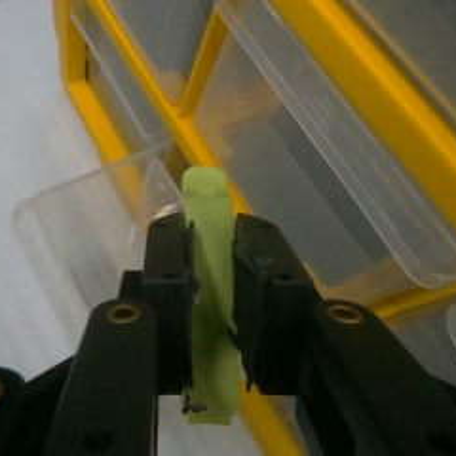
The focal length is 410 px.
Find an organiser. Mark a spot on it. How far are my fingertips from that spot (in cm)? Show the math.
Where the fingertips would meet: at (201, 251), depth ≈ 11.2 cm
Organiser: at (318, 177), depth ≈ 15.0 cm
Forward = object depth - fingertip depth = 15.0 - 11.2 = 3.8 cm
Right of the fingertips ≈ 4.6 cm
Down from the fingertips ≈ -2.5 cm
Total distance = √(forward² + right² + down²) = √(3.8² + 4.6² + (-2.5)²) = 6.5 cm
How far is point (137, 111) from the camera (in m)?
0.233
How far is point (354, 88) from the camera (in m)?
0.114
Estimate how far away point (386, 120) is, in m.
0.109
